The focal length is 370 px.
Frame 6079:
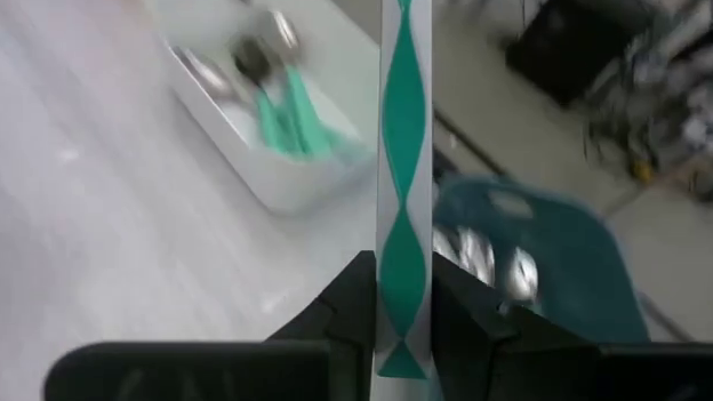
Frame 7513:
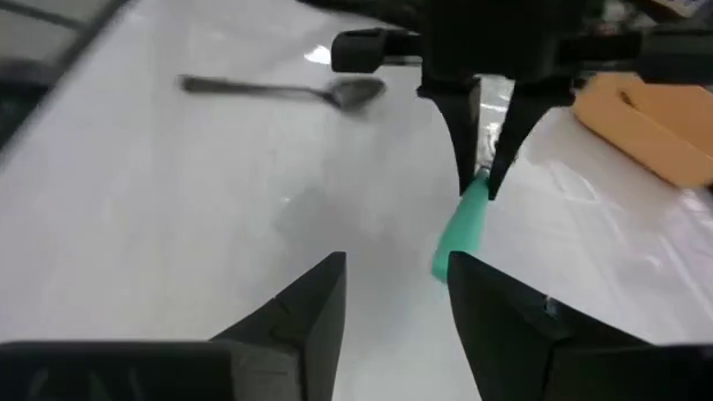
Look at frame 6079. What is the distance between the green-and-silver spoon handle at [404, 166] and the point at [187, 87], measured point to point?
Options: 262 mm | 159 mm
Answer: 262 mm
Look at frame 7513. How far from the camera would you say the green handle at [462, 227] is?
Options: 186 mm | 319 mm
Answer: 186 mm
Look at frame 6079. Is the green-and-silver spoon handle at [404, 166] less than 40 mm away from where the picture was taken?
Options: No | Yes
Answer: No
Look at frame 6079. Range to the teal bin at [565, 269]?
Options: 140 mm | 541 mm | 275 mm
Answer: 275 mm
